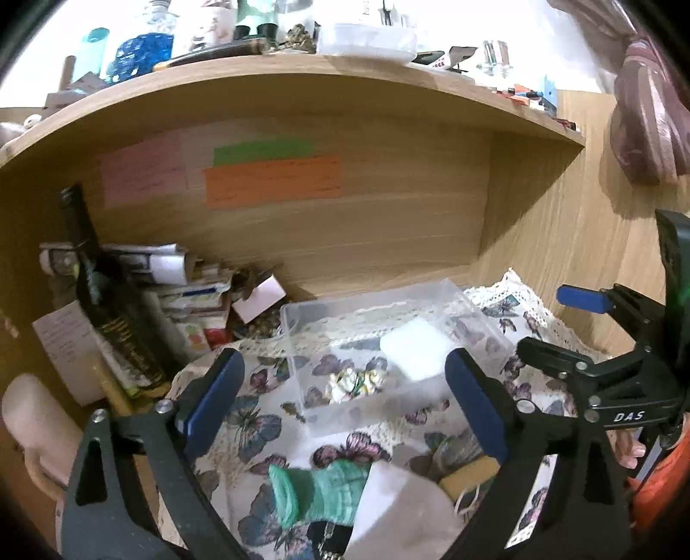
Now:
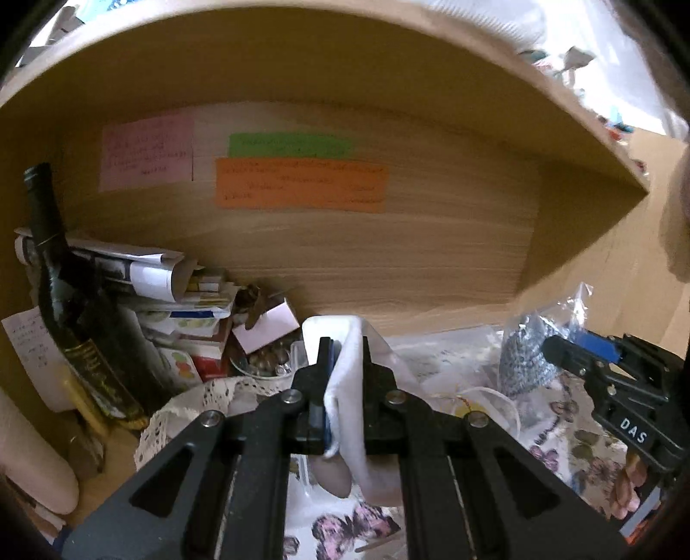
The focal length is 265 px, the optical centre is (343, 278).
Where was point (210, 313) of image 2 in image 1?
[214, 290]
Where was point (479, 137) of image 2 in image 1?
[420, 121]
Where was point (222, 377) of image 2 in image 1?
[227, 344]
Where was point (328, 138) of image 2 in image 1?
[291, 142]
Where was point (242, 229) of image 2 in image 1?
[230, 224]
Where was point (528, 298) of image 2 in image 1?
[490, 256]
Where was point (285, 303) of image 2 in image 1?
[272, 276]
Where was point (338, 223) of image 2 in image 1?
[308, 209]
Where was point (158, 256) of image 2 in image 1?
[173, 246]
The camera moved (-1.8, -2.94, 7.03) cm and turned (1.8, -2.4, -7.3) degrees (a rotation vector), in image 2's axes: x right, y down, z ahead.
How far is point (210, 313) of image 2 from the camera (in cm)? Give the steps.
Same point in image 1: (214, 290)
Lens distortion: too large to triangulate
Depth by eye ≈ 22.5 cm
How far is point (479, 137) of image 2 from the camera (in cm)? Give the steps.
Same point in image 1: (420, 121)
Lens distortion: too large to triangulate
Depth by eye ≈ 30.2 cm
